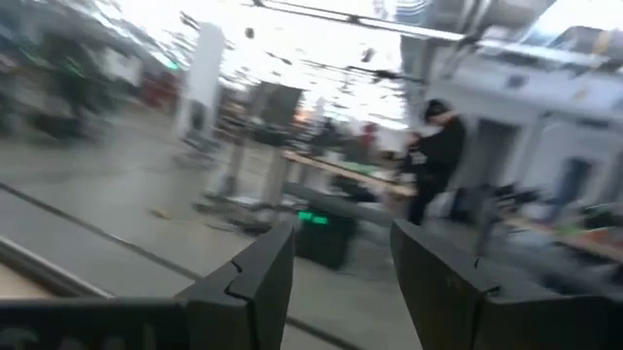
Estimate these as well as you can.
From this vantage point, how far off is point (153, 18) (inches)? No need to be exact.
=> 164 inches.
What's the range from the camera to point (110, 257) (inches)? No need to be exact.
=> That's 81 inches.
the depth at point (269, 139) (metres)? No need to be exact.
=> Estimated at 3.28 metres.
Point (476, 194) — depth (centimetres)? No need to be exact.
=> 358 centimetres.
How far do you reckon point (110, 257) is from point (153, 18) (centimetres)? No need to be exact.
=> About 347 centimetres apart.
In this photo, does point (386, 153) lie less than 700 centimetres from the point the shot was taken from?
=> yes
